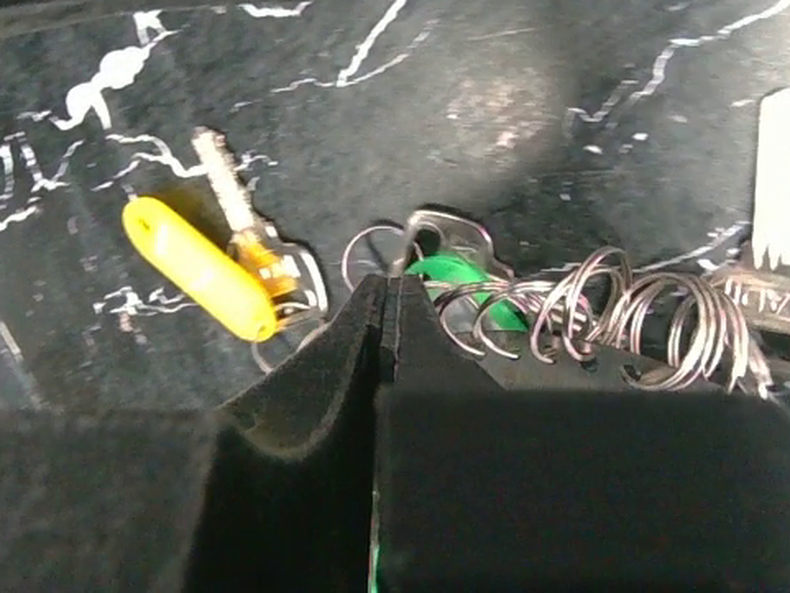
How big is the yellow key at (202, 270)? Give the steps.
Real span ~ 5.0 cm
Edge pixels: (127, 205), (275, 333)
Span in pixels = sqrt((275 - 127)**2 + (333 - 205)**2) = 196 px
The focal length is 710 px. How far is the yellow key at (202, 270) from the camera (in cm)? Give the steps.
Distance from the camera = focal length * real span / span in pixels = 710 * 5.0 / 196 = 18.1 cm
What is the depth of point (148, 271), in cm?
19.1
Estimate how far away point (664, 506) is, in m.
0.031
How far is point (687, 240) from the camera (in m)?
0.140
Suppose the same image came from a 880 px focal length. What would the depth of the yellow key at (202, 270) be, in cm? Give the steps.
Distance from the camera = focal length * real span / span in pixels = 880 * 5.0 / 196 = 22.4 cm
